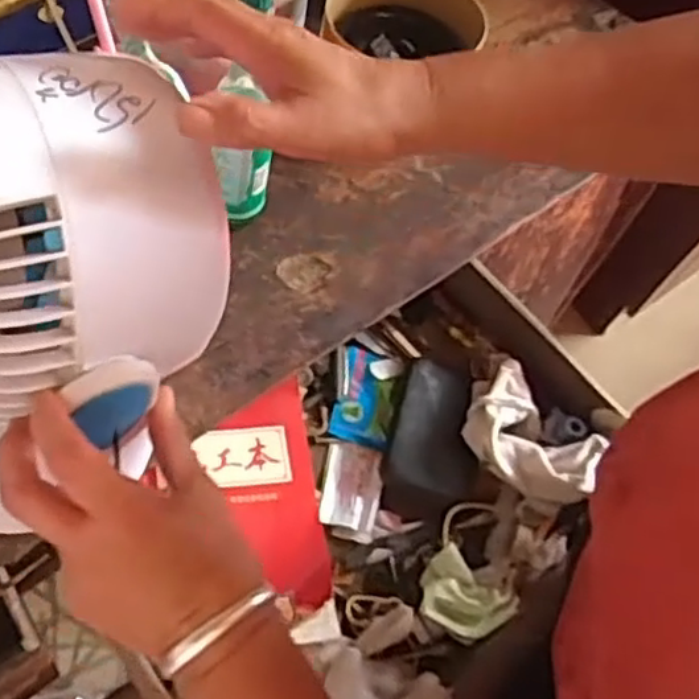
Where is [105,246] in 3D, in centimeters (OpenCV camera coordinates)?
(-11.3, -4.7, 35.9)

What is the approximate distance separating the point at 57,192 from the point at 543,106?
0.231 m

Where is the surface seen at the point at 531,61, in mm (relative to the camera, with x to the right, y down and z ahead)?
(84, -136, 385)

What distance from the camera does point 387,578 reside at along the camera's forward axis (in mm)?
704

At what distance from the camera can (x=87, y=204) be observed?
1.147ft

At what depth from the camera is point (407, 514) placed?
0.733 metres

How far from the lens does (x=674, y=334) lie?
1.593 metres

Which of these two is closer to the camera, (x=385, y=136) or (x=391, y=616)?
(x=385, y=136)

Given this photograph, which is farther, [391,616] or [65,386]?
[391,616]

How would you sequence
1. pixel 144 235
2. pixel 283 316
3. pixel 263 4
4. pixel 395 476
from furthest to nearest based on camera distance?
pixel 395 476 → pixel 283 316 → pixel 263 4 → pixel 144 235

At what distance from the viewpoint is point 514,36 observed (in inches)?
34.38

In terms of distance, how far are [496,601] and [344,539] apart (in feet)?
0.388

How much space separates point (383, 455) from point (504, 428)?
10.1cm

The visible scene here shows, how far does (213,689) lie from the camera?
1.252 feet

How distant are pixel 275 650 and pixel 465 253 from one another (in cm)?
40.7

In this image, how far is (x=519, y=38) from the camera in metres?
0.870

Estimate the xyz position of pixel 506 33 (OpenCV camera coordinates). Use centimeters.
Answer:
(16.6, -34.0, 86.6)

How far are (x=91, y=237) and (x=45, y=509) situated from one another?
0.406 feet

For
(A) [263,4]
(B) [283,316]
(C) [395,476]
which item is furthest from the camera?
(C) [395,476]

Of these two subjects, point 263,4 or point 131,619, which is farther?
point 263,4

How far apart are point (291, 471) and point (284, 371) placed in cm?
9.1

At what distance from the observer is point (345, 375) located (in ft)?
2.496

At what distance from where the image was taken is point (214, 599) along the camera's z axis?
0.392 m
